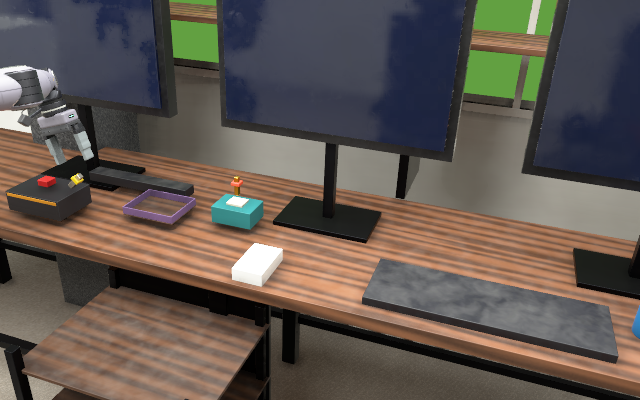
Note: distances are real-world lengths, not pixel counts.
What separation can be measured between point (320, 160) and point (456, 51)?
971 millimetres

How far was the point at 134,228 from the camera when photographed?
1.58 meters

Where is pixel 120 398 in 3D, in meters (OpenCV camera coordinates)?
(-0.426, 0.424, 1.201)

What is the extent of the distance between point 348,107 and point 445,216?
1.620 ft

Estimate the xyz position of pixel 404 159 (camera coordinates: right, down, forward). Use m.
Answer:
(0.260, -0.125, 1.731)

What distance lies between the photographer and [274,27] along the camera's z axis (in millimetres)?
1439

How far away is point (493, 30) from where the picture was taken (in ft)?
5.91

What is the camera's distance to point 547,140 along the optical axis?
1.33m

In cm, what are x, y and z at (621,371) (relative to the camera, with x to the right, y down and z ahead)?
(60.7, 34.5, 113.2)

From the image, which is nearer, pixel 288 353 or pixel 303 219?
pixel 303 219

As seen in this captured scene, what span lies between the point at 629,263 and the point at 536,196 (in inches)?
21.33

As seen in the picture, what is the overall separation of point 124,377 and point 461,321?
758 mm

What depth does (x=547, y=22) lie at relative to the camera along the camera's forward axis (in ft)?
5.71

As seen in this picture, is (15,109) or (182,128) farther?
(182,128)

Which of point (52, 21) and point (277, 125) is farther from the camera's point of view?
point (52, 21)

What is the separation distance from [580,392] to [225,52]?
1535 millimetres

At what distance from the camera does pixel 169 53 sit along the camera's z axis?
63.37 inches

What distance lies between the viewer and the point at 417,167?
1.96 meters

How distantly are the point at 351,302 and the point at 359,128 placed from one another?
0.46 m

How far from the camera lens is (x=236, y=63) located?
1516mm

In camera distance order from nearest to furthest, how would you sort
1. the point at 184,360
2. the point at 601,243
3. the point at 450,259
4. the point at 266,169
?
the point at 184,360 < the point at 450,259 < the point at 601,243 < the point at 266,169

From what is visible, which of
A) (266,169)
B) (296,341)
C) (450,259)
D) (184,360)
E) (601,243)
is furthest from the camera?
(266,169)

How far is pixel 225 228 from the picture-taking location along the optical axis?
1.60m
